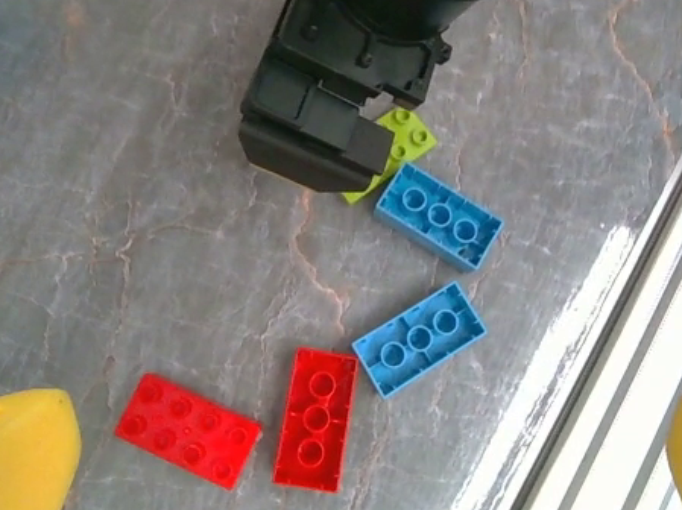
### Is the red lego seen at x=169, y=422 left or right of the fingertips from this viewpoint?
left

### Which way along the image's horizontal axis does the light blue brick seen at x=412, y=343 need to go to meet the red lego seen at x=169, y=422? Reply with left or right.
left

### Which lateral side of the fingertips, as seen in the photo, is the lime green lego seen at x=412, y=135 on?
right

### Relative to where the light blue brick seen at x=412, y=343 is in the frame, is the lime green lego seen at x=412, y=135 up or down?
up

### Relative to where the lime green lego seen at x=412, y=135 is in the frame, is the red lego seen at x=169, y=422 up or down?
down

